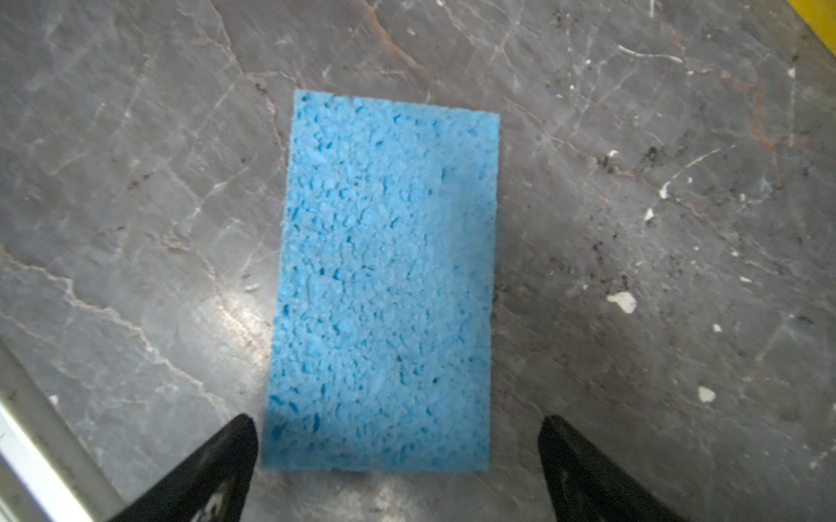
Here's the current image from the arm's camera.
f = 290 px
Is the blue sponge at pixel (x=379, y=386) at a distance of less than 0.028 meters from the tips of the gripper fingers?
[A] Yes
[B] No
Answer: [A]
